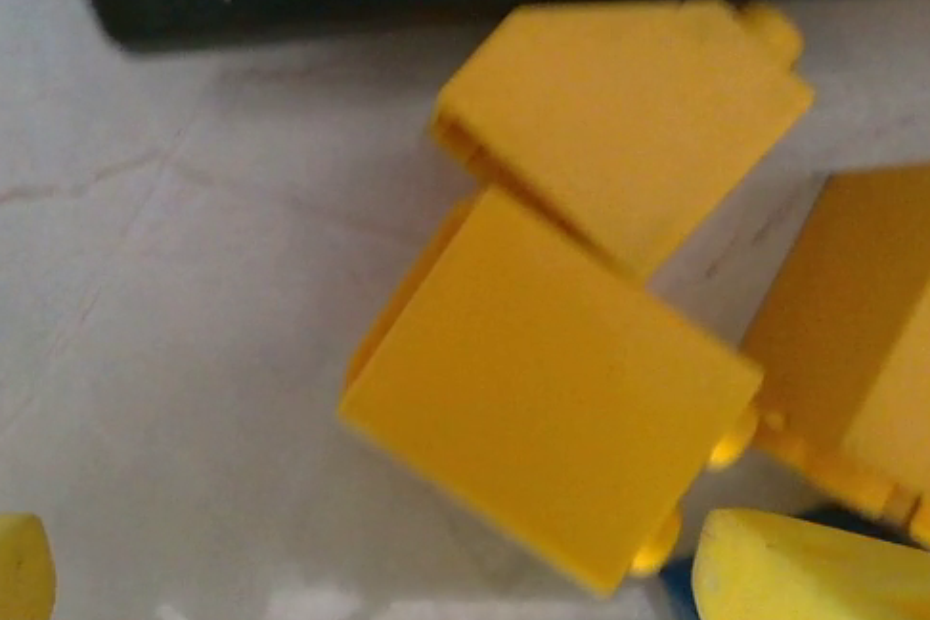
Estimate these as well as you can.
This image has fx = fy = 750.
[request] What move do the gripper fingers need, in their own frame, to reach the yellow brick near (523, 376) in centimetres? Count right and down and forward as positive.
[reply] [1.7, -2.4, 0.3]
